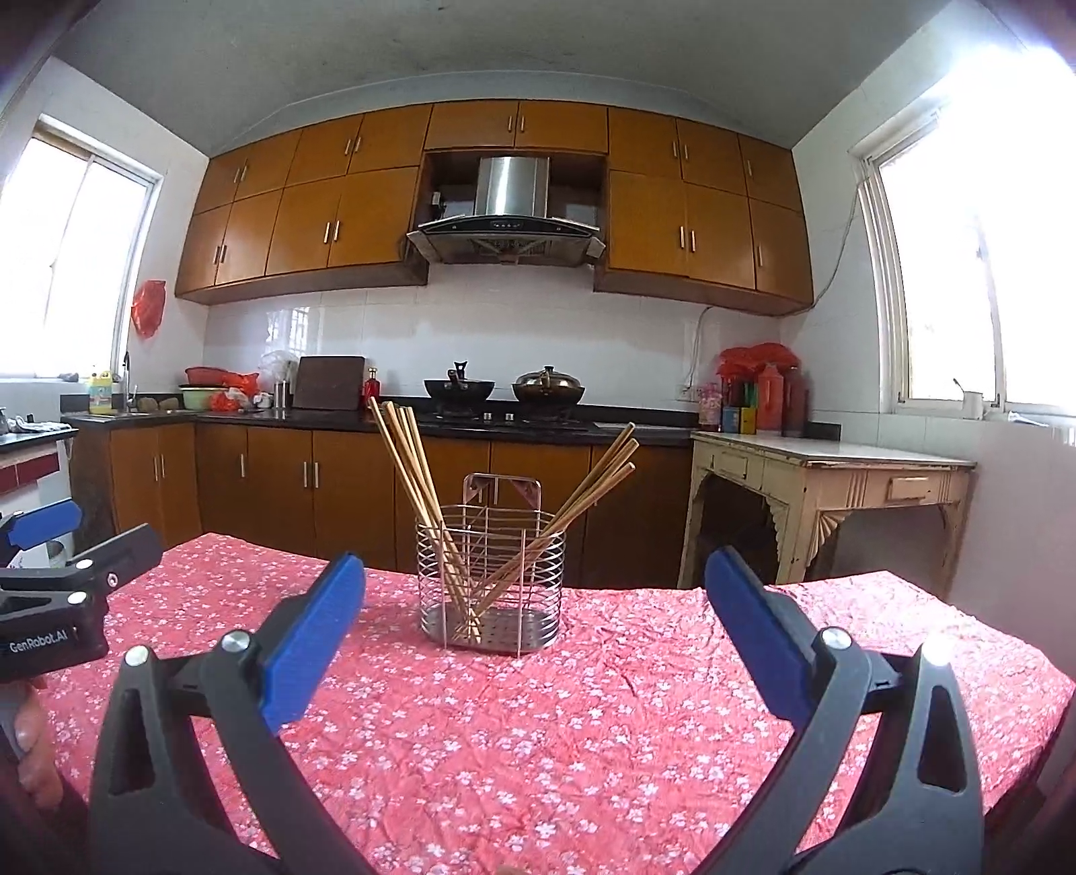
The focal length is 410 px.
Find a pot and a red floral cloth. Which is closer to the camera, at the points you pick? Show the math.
Pot: at (547, 387), depth ≈ 173.0 cm
Red floral cloth: at (618, 748), depth ≈ 24.6 cm
Comparison: 24.6 < 173.0
Closer: red floral cloth
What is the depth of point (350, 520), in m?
1.592
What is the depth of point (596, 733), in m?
0.265
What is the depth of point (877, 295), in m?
1.234
